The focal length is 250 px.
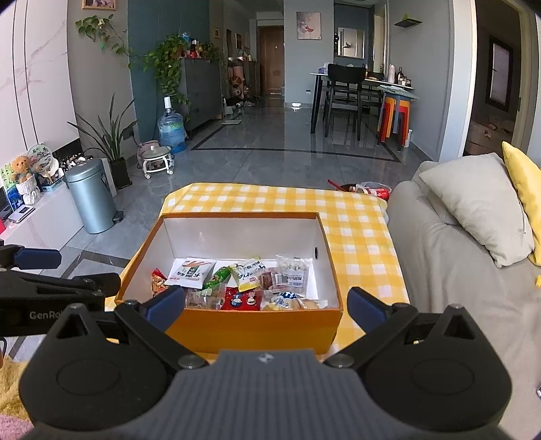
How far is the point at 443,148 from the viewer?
1.828 m

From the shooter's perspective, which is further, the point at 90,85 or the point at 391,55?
the point at 391,55

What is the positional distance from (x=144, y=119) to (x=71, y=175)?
1.402 metres

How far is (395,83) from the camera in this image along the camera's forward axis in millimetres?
2491

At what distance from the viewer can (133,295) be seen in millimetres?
330

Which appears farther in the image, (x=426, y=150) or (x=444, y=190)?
(x=426, y=150)

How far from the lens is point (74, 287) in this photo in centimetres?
11.3

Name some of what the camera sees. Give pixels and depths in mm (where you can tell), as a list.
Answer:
- metal bin (92, 201): 1184 mm
- grey cushion (473, 199): 539 mm
- white packet (190, 272): 434 mm
- orange box (254, 328): 295 mm
- grey sofa (456, 263): 509 mm
- red-and-white bag (370, 189)

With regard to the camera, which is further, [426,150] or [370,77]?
[370,77]

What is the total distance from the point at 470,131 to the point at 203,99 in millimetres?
3397

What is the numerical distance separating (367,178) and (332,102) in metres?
1.262

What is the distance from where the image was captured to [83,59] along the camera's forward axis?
3.919ft

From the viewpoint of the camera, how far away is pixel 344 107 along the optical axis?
8.380 feet

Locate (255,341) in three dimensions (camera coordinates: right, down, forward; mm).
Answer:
(-16, 151, 315)

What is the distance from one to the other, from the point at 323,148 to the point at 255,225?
215.9 cm

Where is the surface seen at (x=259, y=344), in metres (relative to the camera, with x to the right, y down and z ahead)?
(-0.011, 0.158, 0.320)

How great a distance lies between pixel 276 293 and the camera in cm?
39.3

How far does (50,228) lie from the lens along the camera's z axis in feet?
3.521
